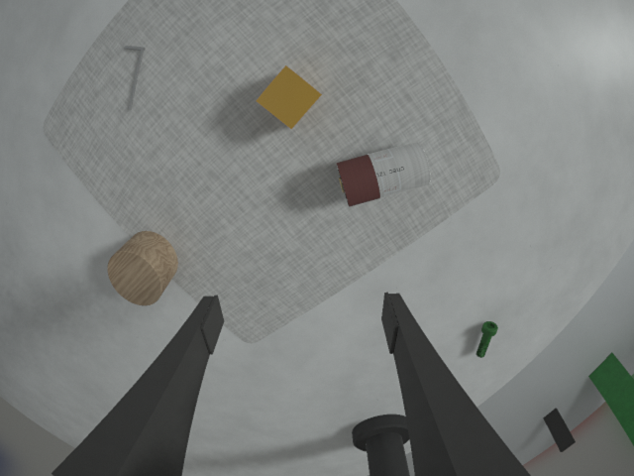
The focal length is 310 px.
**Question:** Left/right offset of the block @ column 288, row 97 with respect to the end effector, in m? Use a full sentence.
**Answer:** The horizontal offset in the image from the tool tip to the block @ column 288, row 97 is 0.010 meters left.

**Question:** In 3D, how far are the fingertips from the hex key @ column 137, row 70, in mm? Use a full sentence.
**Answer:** Measured at the fingertips, my distance to the hex key @ column 137, row 70 is 214 millimeters.

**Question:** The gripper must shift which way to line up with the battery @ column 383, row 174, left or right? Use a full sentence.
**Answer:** The lateral correction needed for the battery @ column 383, row 174 is to the right.

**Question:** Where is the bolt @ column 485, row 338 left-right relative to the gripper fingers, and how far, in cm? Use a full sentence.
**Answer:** I need to move sideways to line up with the bolt @ column 485, row 338, and the move is 19.6 centimeters right.

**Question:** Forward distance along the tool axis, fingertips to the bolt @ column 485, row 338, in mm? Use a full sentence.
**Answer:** Along the tool axis, the bolt @ column 485, row 338 sits beyond the tool tip by 110 millimeters.

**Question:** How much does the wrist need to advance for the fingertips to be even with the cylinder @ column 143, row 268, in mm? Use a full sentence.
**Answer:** The fingertips would draw even with the cylinder @ column 143, row 268 after a forward move of 79 millimeters.

